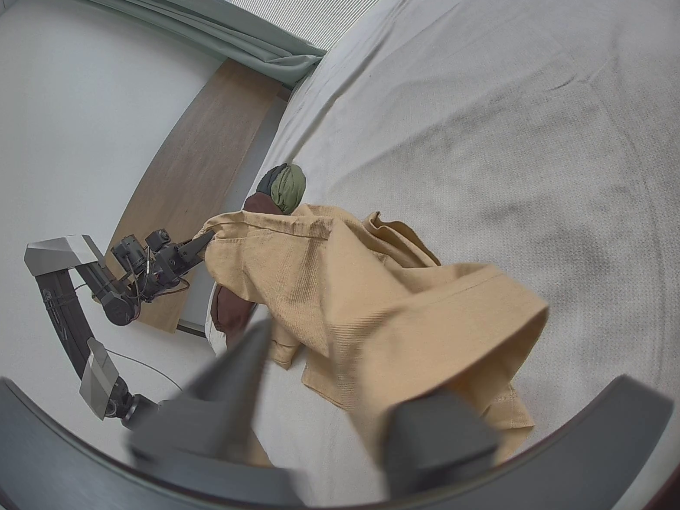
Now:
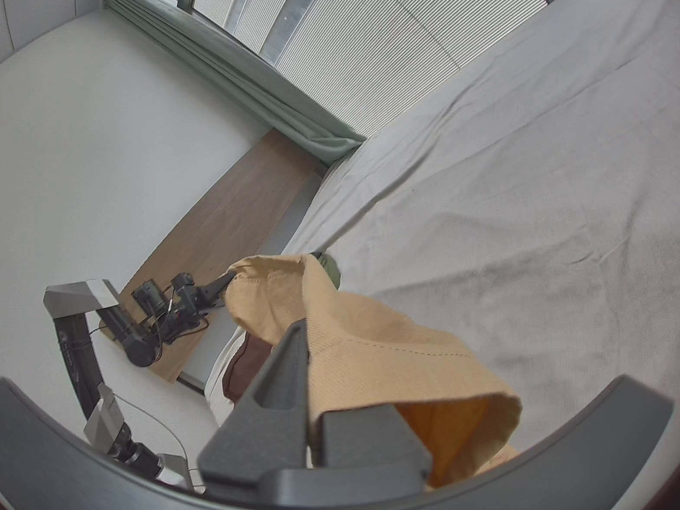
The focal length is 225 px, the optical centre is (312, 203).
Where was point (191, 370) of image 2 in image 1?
[189, 317]
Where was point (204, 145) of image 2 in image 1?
[158, 90]
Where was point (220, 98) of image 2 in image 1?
[166, 40]
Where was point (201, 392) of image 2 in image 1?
[202, 334]
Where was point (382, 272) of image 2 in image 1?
[343, 160]
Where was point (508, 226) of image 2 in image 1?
[472, 73]
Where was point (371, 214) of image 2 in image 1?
[331, 113]
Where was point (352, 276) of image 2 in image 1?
[316, 174]
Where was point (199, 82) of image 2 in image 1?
[142, 29]
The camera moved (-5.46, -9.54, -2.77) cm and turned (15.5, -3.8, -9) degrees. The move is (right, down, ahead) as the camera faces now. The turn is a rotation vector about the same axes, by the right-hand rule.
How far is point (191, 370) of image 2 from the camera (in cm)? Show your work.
In image 1: (189, 317)
Lens distortion: too large to triangulate
Depth by eye ≈ 75.4 cm
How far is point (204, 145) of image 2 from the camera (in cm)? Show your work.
In image 1: (158, 90)
Lens distortion: too large to triangulate
Depth by eye ≈ 121.4 cm
